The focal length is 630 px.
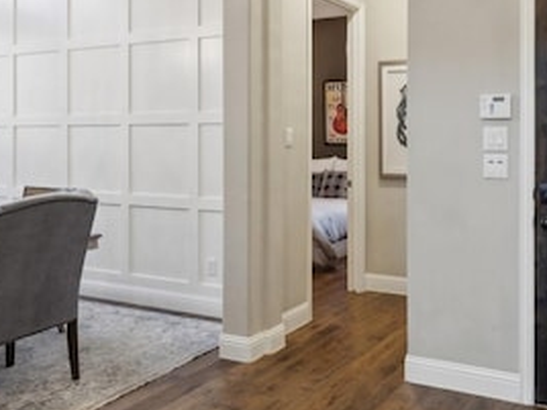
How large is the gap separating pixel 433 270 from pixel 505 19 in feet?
4.32

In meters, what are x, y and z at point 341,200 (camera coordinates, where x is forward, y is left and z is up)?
(7.18, -0.81, 0.06)

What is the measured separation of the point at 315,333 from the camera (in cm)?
417

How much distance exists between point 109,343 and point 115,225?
1.18 metres

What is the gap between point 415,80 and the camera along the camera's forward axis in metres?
3.15

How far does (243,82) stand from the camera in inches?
142

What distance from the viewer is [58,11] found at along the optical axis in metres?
5.23

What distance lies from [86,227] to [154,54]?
5.98ft

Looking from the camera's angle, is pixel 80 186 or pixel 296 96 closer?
pixel 296 96

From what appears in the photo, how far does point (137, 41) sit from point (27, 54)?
1.25 meters

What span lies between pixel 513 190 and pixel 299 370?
1545 millimetres

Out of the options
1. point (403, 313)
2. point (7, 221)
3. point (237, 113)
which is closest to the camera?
point (7, 221)

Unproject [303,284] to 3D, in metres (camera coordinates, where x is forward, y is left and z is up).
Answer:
(4.36, -0.22, -0.53)

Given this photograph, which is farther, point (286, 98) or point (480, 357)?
point (286, 98)

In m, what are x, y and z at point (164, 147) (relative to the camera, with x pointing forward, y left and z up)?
(4.75, 0.78, 0.44)

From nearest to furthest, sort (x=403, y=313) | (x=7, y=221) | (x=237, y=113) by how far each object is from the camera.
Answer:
(x=7, y=221) → (x=237, y=113) → (x=403, y=313)

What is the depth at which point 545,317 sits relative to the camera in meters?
2.89

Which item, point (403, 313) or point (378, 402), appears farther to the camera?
point (403, 313)

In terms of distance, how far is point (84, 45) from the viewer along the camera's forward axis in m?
5.09

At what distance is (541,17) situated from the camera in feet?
8.92

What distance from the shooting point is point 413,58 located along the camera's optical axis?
10.3ft

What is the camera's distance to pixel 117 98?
16.3 ft

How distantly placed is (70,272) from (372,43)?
2.92m
